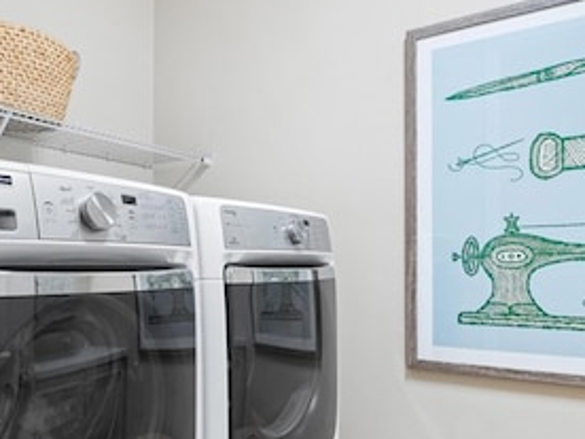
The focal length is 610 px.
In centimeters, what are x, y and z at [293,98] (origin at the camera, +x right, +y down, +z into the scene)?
(-2, -41, 216)

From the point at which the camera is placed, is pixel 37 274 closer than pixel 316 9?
Yes

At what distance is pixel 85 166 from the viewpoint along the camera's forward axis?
84.7 inches

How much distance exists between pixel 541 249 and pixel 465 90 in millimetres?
499

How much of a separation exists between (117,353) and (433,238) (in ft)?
3.87

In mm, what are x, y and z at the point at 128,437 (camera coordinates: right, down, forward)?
(-285, 376, 988)

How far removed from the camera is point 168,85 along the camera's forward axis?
95.4 inches

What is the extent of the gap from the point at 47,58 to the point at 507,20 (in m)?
1.28

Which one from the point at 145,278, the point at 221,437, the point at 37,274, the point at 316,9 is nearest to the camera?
the point at 37,274

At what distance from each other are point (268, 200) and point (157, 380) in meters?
1.21

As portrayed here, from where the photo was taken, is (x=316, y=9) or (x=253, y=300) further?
(x=316, y=9)

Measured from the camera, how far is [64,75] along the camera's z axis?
64.0 inches

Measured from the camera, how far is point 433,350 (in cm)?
187

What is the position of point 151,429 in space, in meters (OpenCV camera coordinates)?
(-0.26, 0.38, 1.04)

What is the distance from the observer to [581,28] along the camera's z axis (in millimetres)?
1773

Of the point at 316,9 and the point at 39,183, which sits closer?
the point at 39,183

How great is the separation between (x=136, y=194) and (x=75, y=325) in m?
0.26

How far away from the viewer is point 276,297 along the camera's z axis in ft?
4.77

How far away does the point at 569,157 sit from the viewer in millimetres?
1763

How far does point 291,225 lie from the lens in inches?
61.1

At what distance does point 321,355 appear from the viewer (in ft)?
5.29

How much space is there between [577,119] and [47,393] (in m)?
1.51

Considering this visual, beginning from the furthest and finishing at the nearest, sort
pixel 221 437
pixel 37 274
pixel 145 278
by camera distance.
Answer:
pixel 221 437 > pixel 145 278 > pixel 37 274
